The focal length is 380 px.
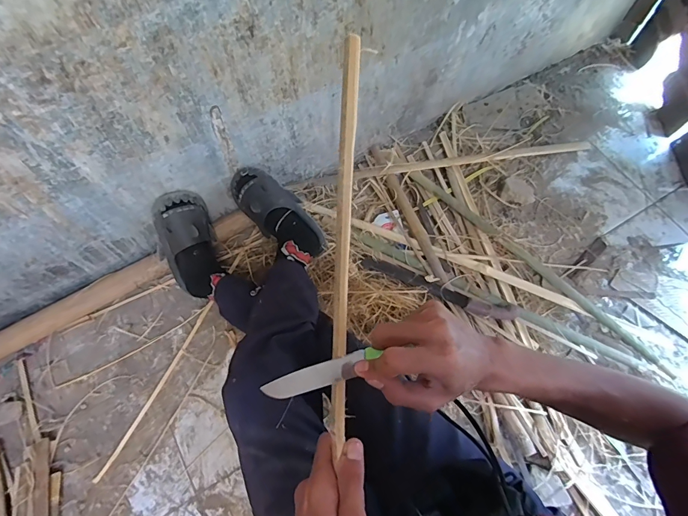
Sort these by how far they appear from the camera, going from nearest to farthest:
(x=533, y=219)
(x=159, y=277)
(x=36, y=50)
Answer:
(x=36, y=50) → (x=159, y=277) → (x=533, y=219)

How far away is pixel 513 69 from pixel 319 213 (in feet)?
2.875

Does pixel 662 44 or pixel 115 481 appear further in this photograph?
pixel 662 44

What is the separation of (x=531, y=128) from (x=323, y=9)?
35.43 inches

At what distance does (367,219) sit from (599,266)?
0.694 meters

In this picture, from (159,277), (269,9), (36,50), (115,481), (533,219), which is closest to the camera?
(36,50)

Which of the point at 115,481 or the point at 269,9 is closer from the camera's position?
the point at 269,9

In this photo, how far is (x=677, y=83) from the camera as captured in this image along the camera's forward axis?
1.280 metres

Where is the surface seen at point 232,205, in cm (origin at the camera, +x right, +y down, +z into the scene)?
(-32.7, -15.2, 109.9)

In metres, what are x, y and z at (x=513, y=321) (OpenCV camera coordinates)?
(0.455, 0.171, 1.010)

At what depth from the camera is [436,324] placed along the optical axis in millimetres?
330

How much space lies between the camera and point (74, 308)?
1037 mm

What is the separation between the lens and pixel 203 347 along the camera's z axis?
0.986 m

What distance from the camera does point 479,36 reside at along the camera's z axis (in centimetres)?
106.6

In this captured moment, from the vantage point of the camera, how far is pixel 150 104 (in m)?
0.701

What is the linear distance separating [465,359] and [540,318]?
31.44 inches

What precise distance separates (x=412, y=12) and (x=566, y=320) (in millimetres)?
890

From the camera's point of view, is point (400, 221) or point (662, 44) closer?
point (400, 221)

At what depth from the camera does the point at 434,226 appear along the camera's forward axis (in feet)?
3.692

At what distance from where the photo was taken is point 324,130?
103.1cm

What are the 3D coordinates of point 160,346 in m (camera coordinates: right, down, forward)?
(-0.485, 0.233, 0.994)

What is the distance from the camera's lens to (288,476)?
52.3 cm

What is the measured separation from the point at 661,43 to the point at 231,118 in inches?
62.08
